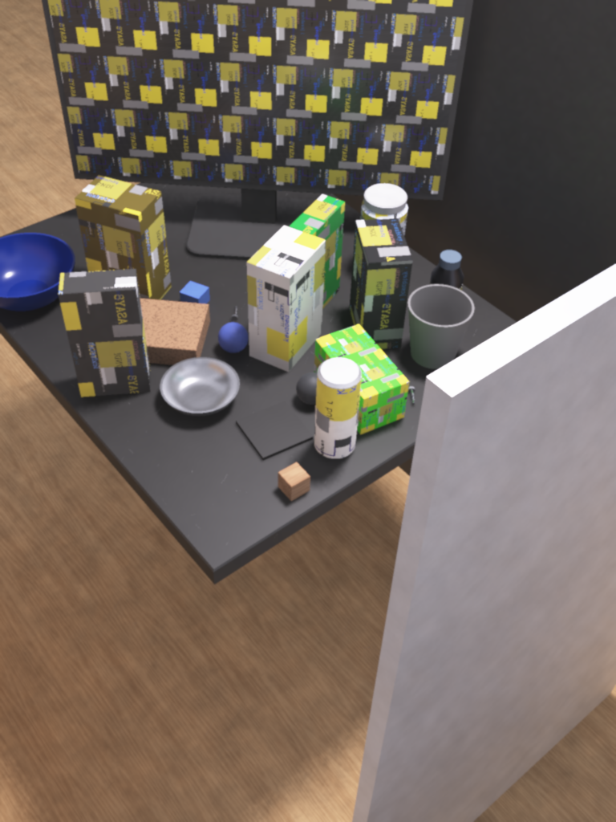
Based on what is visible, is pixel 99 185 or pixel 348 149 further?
pixel 348 149

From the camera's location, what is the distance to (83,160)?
141.1 centimetres

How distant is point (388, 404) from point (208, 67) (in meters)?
0.555

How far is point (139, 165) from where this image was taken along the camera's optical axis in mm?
1412

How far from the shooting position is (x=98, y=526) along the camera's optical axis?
1.827 m

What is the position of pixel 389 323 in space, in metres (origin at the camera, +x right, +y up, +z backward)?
(0.114, 0.123, -1.261)

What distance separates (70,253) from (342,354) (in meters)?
0.458

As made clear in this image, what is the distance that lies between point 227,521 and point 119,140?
0.654 meters

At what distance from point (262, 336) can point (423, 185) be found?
15.14 inches

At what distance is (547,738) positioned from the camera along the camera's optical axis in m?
1.436

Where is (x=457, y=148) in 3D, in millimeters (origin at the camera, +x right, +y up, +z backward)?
(229, 403, -1383)

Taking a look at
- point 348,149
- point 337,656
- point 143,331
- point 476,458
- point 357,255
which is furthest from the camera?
point 337,656

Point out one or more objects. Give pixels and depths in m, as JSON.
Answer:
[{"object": "box", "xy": [106, 331], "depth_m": 1.139}]

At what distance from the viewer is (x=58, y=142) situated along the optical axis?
2845 millimetres

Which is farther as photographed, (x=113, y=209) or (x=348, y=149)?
(x=348, y=149)

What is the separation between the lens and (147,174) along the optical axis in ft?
4.667

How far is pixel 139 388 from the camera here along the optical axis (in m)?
1.218

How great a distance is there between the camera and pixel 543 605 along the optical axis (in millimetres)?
907
